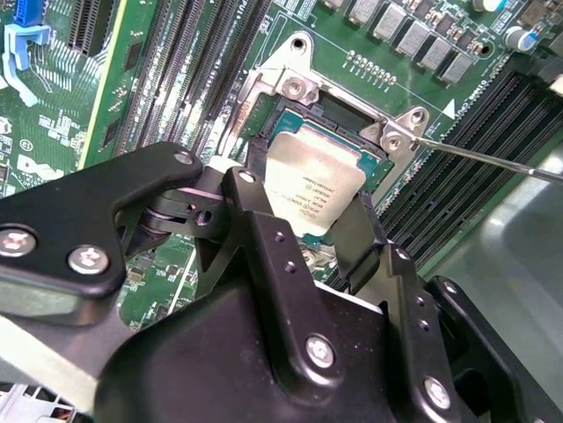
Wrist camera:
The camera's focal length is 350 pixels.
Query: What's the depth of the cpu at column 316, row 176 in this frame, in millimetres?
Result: 145 mm
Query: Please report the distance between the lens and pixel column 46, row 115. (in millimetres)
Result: 138 mm
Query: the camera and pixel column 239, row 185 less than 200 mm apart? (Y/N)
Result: Y
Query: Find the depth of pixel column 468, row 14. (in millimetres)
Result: 121 mm
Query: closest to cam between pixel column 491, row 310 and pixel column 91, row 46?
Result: Pixel column 91, row 46
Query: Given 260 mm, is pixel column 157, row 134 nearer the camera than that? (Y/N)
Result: Y
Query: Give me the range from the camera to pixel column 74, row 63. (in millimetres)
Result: 128 mm
